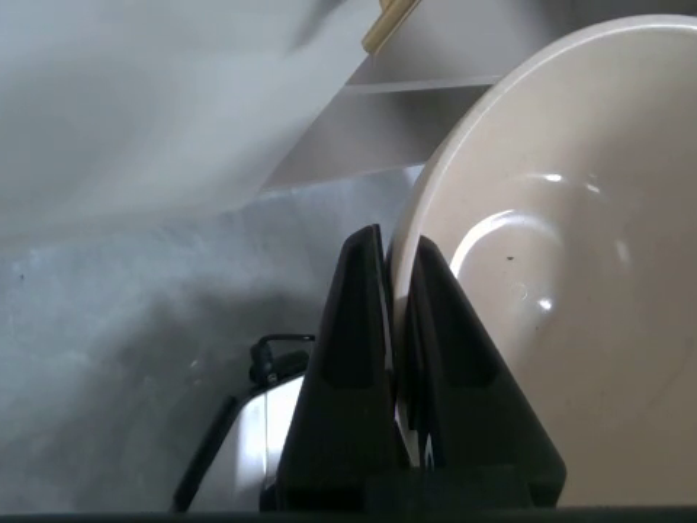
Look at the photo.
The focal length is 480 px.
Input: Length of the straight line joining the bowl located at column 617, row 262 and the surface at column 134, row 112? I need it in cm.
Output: 25.7 cm
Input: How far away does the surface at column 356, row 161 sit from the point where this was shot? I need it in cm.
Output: 70.9 cm
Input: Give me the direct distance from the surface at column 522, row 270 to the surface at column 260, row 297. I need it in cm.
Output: 60.3 cm
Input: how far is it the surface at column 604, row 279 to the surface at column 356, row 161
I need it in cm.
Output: 56.4 cm
